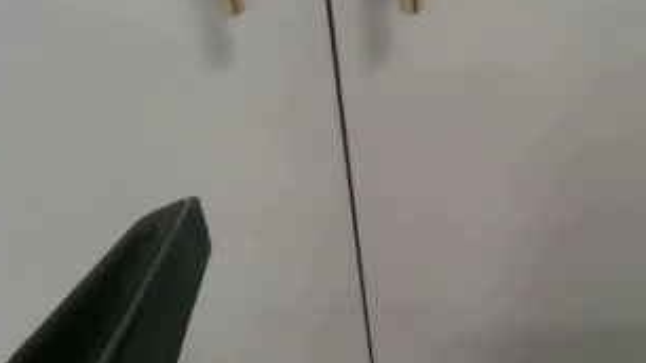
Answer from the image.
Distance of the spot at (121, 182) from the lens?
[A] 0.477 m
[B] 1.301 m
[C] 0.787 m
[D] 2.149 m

[A] 0.477 m

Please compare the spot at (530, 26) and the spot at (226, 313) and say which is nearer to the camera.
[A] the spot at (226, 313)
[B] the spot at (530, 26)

[B] the spot at (530, 26)

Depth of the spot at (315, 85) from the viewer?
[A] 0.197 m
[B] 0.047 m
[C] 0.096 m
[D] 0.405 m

[D] 0.405 m

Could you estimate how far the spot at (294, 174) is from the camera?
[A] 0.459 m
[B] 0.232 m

[A] 0.459 m

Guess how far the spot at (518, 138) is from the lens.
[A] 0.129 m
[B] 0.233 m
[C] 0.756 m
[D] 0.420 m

[D] 0.420 m

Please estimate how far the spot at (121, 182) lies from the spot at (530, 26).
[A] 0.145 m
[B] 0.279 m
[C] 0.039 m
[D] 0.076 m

[B] 0.279 m

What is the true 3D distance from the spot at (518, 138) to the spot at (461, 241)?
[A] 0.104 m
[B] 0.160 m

[A] 0.104 m

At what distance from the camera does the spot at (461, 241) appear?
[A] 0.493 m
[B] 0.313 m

[A] 0.493 m

